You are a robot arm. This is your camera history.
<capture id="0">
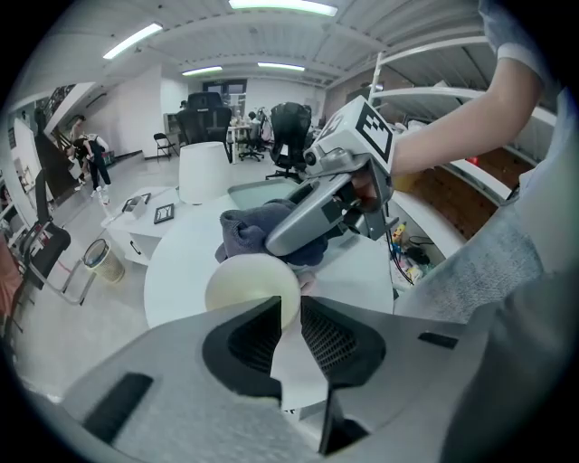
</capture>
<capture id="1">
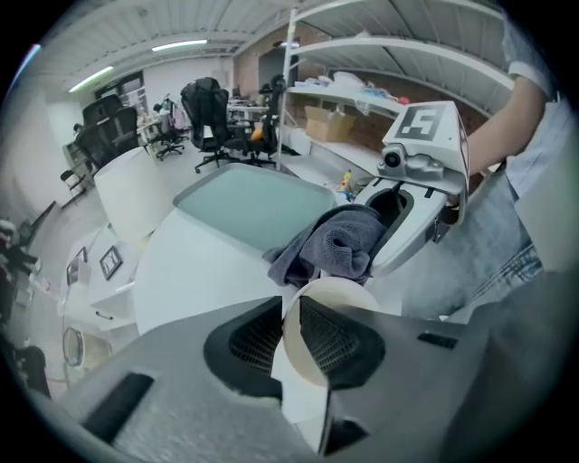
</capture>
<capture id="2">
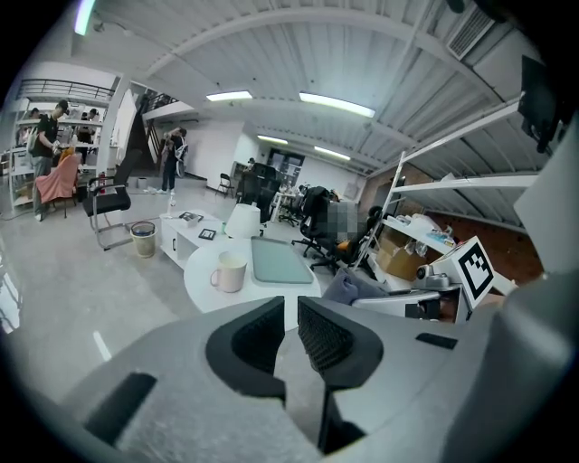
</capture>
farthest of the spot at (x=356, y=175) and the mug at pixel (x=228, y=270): spot at (x=356, y=175)
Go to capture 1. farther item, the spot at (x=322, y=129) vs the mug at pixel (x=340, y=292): spot at (x=322, y=129)
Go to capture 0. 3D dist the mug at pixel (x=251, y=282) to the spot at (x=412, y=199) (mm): 1304
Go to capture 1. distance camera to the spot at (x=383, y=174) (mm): 142
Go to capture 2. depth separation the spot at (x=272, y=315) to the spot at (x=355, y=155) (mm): 3818
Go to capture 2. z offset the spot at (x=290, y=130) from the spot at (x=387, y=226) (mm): 1605
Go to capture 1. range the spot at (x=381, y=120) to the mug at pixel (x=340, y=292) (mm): 1751
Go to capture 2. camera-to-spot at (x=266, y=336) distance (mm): 83
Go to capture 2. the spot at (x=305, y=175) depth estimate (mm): 4723
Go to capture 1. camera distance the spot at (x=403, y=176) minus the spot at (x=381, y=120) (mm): -902
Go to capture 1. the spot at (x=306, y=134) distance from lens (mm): 1048
